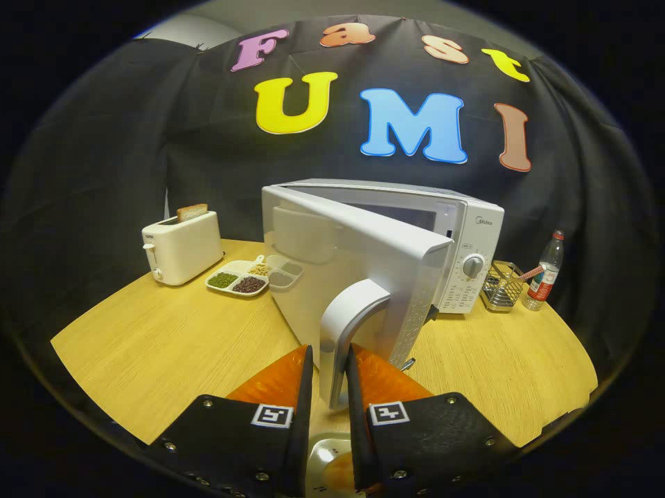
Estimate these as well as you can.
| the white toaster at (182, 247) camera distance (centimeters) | 44.3 |
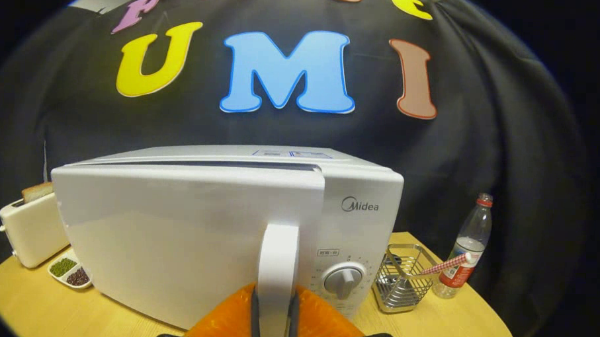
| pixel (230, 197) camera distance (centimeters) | 13.0 |
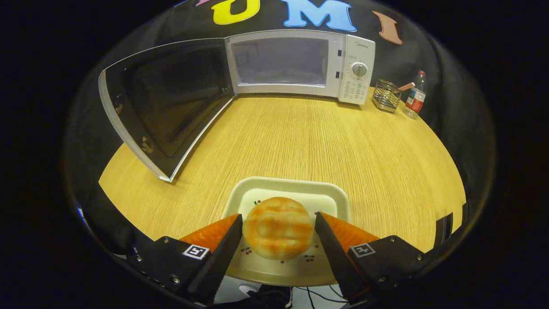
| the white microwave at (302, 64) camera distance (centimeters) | 32.2 |
